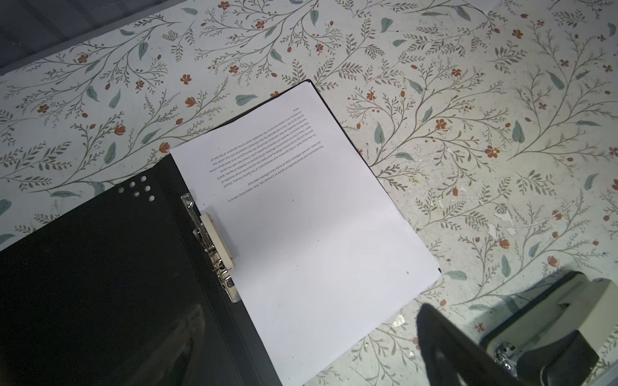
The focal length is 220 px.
Operator: In a straight line, how far is the black cover at (100, 267) from the fingertips?
Robot: Estimated at 12.2 in.
Operator: How far must the jaws travel forward to reach the level of the silver metal clip at (214, 243)?
Robot: The silver metal clip at (214, 243) is 5.4 in ahead.
Operator: Based on this wrist cam shot, is the silver metal clip at (214, 243) left of where the TCP is now?
Robot: Yes.
